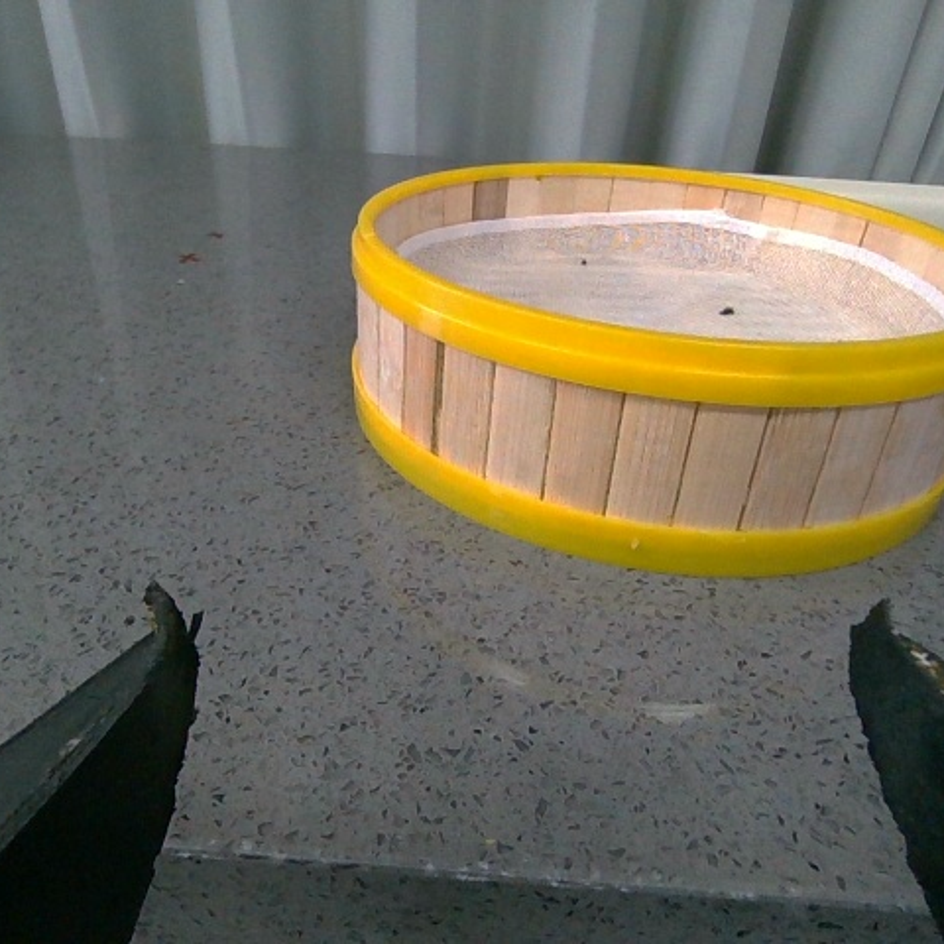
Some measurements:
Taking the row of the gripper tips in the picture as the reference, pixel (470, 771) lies below it.
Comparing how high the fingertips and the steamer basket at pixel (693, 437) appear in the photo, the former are lower.
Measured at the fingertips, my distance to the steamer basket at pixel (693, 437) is 11 centimeters.
